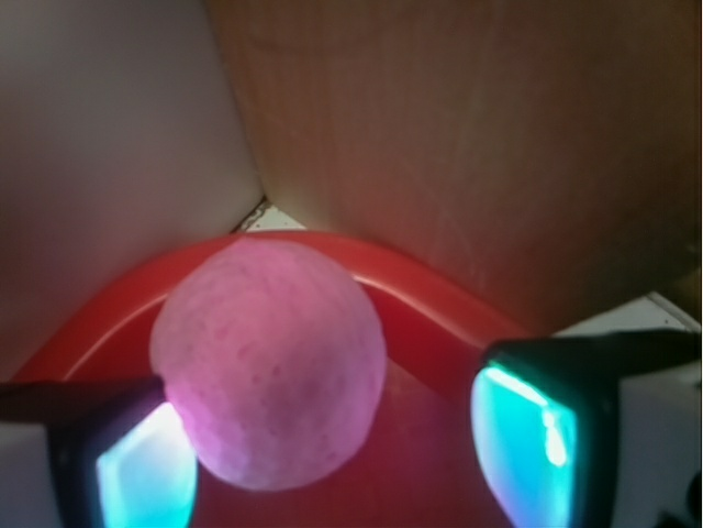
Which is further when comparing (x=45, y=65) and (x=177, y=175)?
(x=177, y=175)

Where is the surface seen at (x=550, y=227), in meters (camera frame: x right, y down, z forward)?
(0.029, -0.006, 0.047)

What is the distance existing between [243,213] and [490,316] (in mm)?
67

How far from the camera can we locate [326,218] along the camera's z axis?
8.7 cm

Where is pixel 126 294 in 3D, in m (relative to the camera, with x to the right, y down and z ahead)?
(-0.044, 0.005, 0.075)

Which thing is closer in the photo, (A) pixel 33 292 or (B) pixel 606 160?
(B) pixel 606 160

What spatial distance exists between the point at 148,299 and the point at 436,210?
0.060 m

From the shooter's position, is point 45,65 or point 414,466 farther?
point 414,466

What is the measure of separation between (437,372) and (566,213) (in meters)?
0.044

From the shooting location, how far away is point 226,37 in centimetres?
6.1

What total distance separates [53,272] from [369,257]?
0.203 feet

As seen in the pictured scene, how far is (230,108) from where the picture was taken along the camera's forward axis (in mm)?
76

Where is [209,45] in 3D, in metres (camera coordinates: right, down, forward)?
(-0.023, -0.041, 0.065)

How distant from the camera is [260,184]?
9.8 cm

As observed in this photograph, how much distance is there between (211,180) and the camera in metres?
0.085

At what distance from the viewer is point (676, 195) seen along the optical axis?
0.109 ft

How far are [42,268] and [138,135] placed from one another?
30 millimetres

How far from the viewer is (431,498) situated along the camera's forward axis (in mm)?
71

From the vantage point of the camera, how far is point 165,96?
0.065m

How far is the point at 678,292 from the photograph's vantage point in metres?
0.088

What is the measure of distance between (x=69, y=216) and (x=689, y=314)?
0.148 m
